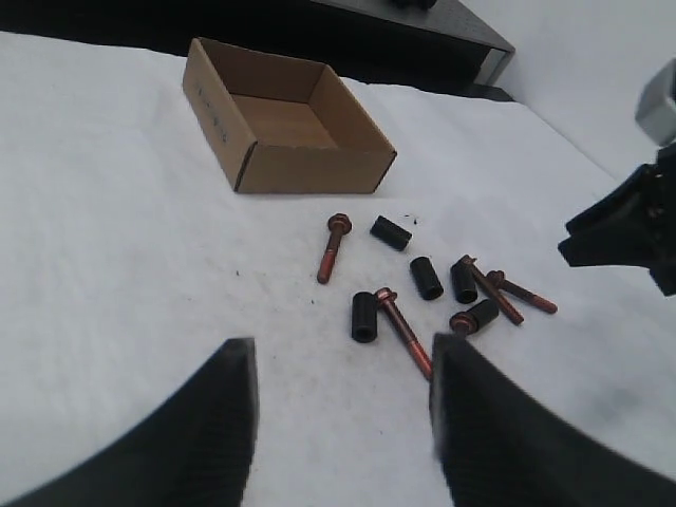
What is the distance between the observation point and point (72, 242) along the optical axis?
31.3 cm

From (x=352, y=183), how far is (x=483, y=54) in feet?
1.752

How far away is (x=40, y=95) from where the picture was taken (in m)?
0.399

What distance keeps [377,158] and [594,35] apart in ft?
1.751

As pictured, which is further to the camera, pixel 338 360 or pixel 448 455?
pixel 338 360

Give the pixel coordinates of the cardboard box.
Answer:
(286,117)

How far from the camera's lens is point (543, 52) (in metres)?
0.861

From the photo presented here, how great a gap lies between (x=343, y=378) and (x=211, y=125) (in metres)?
0.239

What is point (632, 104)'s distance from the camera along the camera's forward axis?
753 mm

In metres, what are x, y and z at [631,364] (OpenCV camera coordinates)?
(0.257, 0.118, 0.464)

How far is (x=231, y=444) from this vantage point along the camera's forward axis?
10.0 centimetres

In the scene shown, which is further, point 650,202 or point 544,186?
point 544,186

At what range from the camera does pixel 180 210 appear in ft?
1.214

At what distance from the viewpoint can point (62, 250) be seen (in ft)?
1.004

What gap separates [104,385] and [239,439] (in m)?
0.185

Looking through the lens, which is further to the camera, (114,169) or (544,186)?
(544,186)

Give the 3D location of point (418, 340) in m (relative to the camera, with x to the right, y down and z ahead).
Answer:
(0.058, 0.079, 0.375)

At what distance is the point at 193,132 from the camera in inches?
17.58
